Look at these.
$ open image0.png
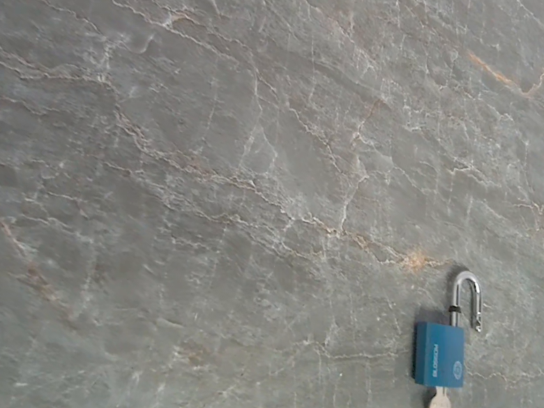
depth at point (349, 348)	10.5 in
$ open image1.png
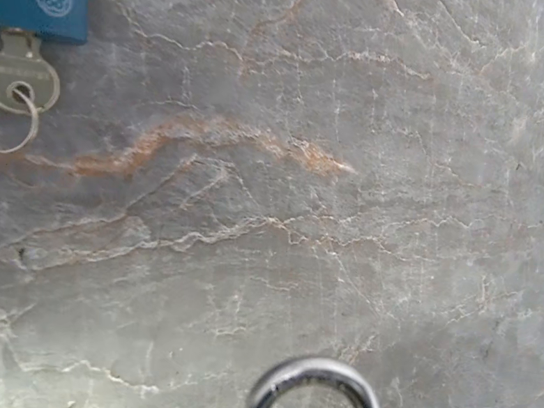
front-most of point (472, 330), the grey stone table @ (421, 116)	the grey stone table @ (421, 116)
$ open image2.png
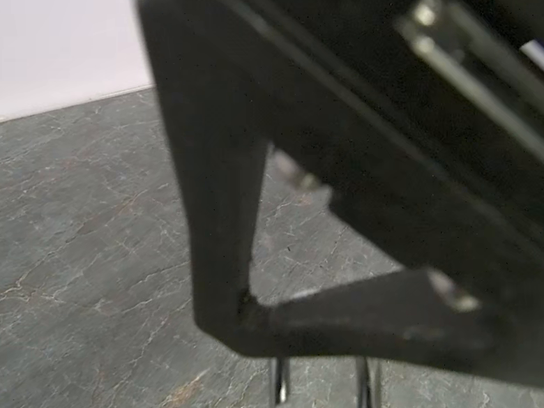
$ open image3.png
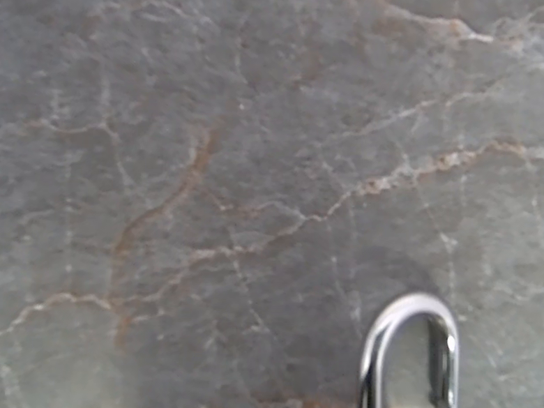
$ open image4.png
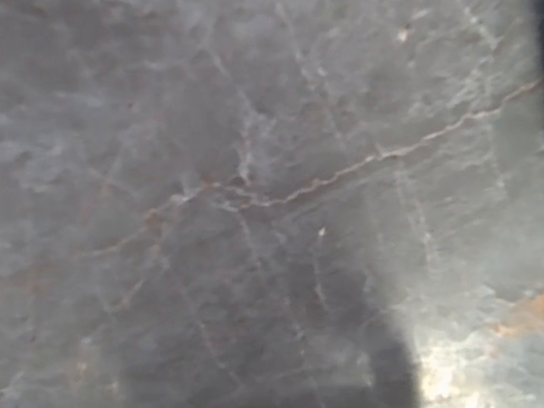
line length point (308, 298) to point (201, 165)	1.3 in
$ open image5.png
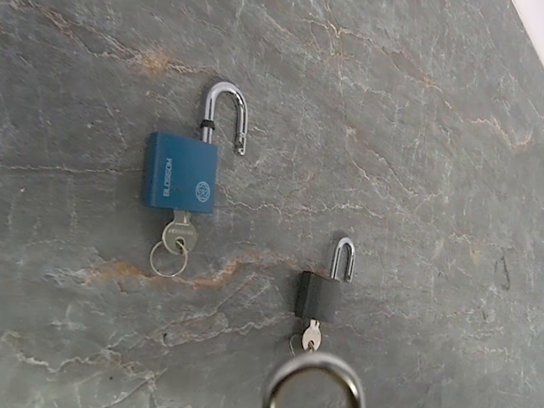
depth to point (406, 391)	15.4 in
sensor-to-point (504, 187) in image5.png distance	21.0 in
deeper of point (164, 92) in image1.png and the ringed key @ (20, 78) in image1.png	point (164, 92) in image1.png
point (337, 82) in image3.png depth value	3.8 in
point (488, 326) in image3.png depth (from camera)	4.1 in
